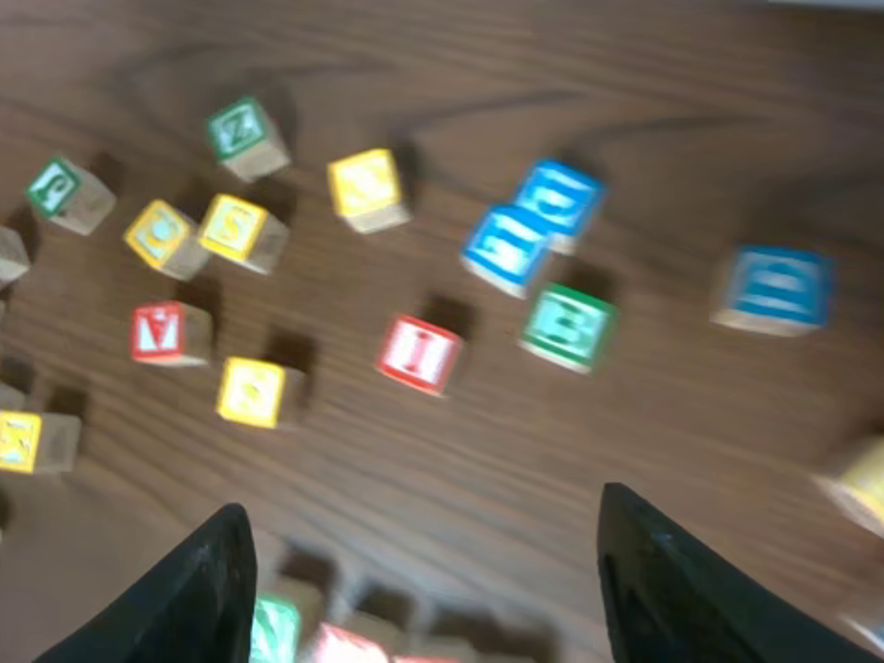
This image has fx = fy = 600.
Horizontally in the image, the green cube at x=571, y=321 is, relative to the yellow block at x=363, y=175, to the right.
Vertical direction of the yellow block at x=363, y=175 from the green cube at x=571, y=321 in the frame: up
